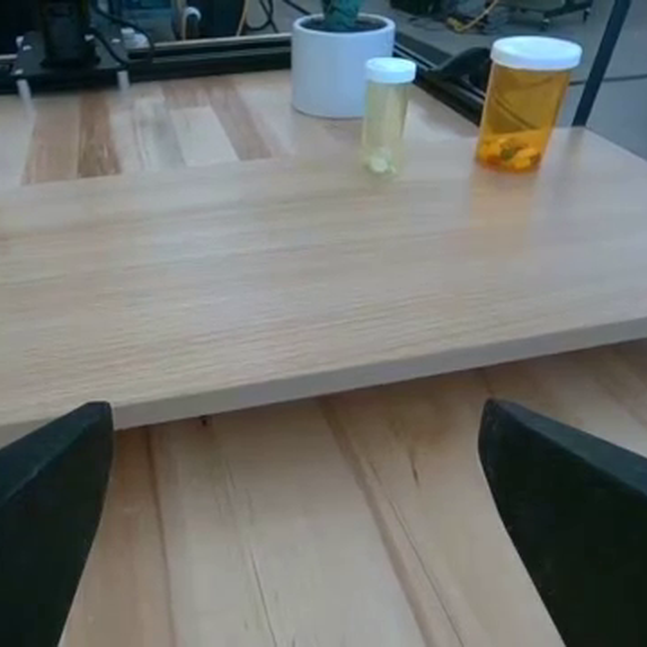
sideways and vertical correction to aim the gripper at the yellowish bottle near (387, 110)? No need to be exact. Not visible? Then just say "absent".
Right by 0.07 m; up by 0.05 m
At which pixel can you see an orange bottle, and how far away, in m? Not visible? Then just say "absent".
(523, 99), 0.34 m
